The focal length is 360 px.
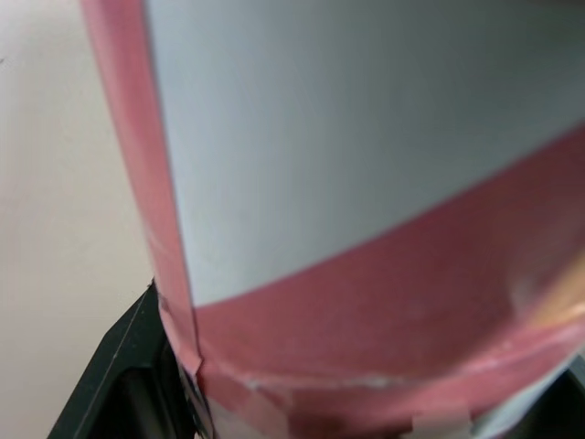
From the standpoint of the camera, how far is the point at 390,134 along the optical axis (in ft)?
0.347

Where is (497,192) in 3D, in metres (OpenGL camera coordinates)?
(0.060, 0.008, -0.106)

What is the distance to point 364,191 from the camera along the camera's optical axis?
102 mm

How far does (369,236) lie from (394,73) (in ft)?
0.166

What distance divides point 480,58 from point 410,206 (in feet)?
0.181

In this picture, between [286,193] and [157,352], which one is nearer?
[157,352]

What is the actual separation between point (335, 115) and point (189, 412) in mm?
83

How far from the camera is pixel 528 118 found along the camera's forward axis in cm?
11.5

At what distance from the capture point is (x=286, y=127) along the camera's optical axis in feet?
0.342

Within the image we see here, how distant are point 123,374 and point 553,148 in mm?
133

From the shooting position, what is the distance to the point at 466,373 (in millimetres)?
75

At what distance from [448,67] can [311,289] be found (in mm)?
82

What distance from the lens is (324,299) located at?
83mm

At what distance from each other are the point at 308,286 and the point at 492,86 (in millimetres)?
88

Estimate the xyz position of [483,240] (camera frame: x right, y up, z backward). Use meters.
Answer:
(0.050, -0.006, -0.096)

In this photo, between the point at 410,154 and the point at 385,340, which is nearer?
the point at 385,340

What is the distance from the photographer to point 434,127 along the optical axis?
0.109 meters

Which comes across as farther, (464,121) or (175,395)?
(464,121)

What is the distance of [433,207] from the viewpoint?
0.329ft

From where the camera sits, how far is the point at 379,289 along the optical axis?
83 millimetres

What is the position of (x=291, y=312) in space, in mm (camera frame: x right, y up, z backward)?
(-1, -21, -82)
